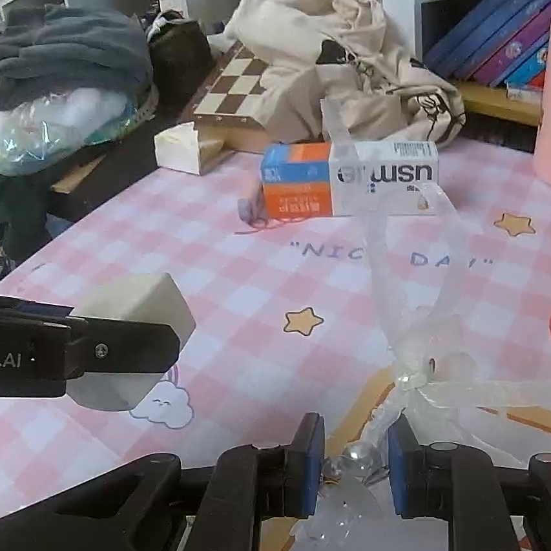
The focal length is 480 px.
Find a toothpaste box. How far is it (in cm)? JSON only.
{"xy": [307, 182], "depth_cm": 38.6}
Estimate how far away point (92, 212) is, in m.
0.456
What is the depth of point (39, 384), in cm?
10.2
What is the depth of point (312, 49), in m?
0.446
